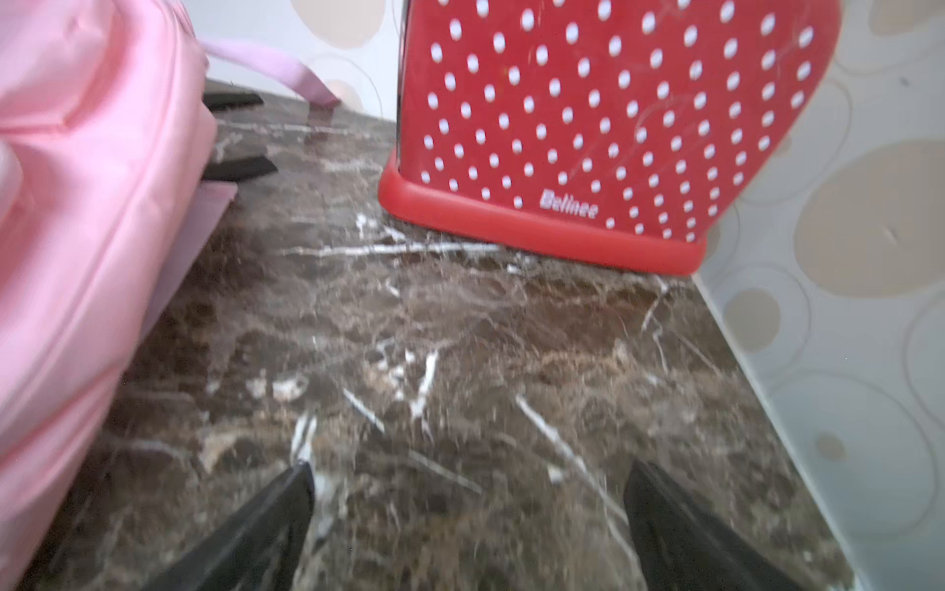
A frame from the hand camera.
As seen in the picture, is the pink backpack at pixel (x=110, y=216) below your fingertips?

No.

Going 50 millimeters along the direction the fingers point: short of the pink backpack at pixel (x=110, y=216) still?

yes

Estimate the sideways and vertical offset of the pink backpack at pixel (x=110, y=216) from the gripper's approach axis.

Move 148 millimeters to the left and 54 millimeters up.

